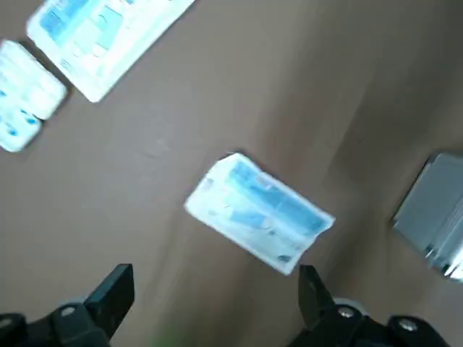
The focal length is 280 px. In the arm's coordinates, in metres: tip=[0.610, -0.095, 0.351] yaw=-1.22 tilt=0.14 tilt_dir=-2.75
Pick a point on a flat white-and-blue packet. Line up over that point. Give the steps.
Flat white-and-blue packet: pixel (259, 212)
Going straight down, the gripper lands at: (229, 155)
Error right in the image ≈ 0.052 m
Error up in the image ≈ -0.105 m
Image right, in the arm's axes = (cos(yaw), sin(yaw)) = (cos(-1.22), sin(-1.22)) = (0.344, -0.939)
Image up, in the arm's axes = (-sin(yaw), cos(yaw)) = (0.939, 0.344)
Move = error right × image right + error up × image up = 0.052 × (0.344, -0.939) + (-0.105) × (0.939, 0.344) = (-0.081, -0.085) m
Target = tip + move = (0.610, -0.095) + (-0.081, -0.085) = (0.529, -0.180) m
Distance to move = √((-0.081)² + (-0.085)²) = 0.117 m
Already lined up (within 0.02 m)? 0.117 ≥ 0.02, so no
